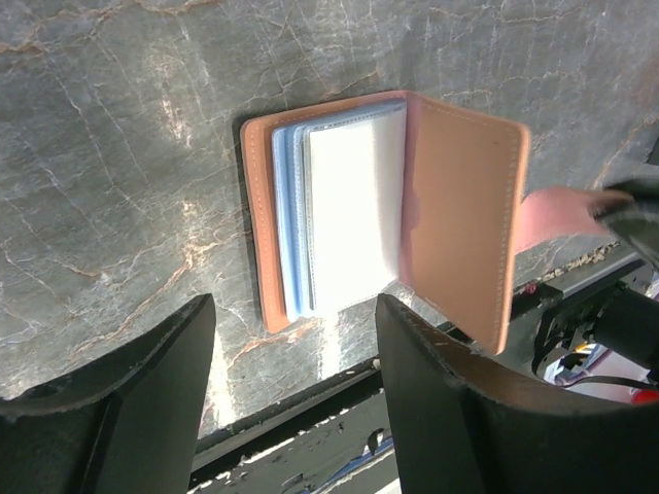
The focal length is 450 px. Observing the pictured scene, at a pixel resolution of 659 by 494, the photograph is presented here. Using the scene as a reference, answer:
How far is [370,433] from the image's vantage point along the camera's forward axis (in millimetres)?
324

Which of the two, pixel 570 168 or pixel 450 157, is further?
pixel 570 168

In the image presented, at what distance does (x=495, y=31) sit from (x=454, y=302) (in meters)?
0.140

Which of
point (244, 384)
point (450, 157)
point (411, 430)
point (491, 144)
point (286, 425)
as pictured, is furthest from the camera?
point (286, 425)

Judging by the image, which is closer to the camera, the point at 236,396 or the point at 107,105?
the point at 107,105

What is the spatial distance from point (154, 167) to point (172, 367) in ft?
0.300

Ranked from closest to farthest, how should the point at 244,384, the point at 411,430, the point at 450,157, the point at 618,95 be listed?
1. the point at 411,430
2. the point at 450,157
3. the point at 244,384
4. the point at 618,95

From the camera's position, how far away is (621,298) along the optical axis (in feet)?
1.472

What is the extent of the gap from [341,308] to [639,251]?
129 mm

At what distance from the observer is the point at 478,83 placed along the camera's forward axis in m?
0.240

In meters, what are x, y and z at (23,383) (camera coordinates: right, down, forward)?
(-0.118, 0.053, 0.163)

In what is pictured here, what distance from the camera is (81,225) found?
0.153 m

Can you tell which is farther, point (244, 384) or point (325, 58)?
point (244, 384)

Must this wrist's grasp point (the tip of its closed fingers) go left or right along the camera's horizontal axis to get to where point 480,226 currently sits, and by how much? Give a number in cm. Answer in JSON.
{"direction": "right", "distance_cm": 7.2}

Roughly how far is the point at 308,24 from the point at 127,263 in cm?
11.7

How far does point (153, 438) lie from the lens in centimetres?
8.2

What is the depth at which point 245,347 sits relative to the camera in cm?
22.2

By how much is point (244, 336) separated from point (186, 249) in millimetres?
59

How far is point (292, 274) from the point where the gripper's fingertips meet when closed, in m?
0.060

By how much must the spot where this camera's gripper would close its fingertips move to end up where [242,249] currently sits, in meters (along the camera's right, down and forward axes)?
(-0.027, -0.018, 0.048)

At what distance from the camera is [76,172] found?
145 millimetres

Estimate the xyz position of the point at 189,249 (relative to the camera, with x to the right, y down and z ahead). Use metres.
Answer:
(-0.058, 0.001, 0.182)

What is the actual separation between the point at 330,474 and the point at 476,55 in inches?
11.11

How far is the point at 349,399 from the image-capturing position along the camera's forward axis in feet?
0.971

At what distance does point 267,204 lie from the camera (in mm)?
187

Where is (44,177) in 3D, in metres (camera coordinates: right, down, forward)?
(-0.094, -0.023, 0.140)

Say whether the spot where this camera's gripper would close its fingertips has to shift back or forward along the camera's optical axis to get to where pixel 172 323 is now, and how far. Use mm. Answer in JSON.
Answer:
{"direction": "back", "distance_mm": 38}
